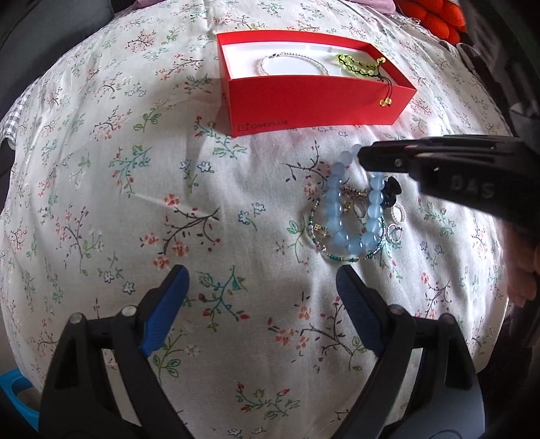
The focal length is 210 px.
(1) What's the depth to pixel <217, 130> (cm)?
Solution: 16cm
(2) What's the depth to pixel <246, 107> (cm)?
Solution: 14cm
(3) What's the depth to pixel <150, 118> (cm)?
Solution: 16cm
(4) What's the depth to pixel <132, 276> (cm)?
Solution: 12cm
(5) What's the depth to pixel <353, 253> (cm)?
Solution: 13cm
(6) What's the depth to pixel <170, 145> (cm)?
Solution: 15cm
